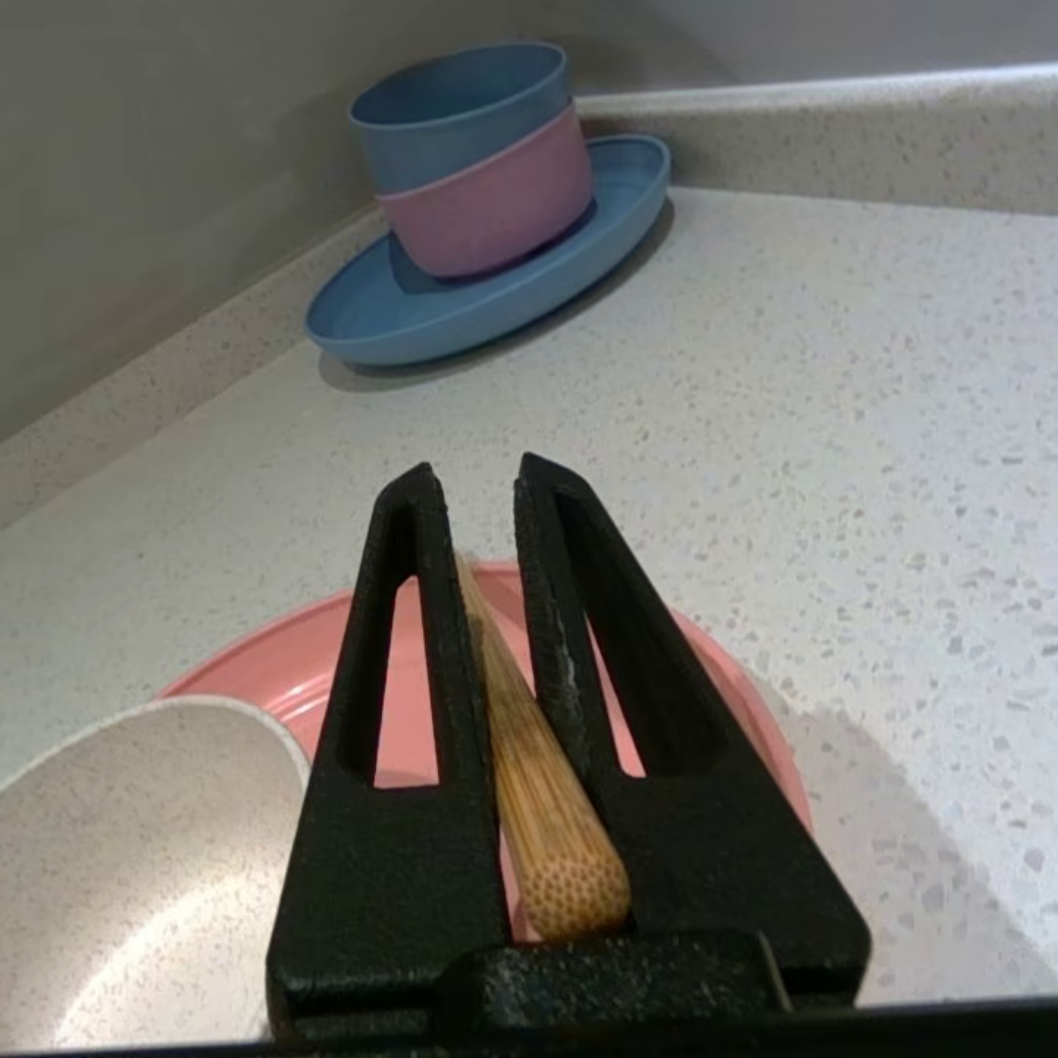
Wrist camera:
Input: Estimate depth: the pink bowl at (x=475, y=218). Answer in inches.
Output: approximately 16.9 in
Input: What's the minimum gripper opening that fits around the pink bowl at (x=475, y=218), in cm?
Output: approximately 4.5 cm
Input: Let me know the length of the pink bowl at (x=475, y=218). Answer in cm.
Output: approximately 9.2 cm
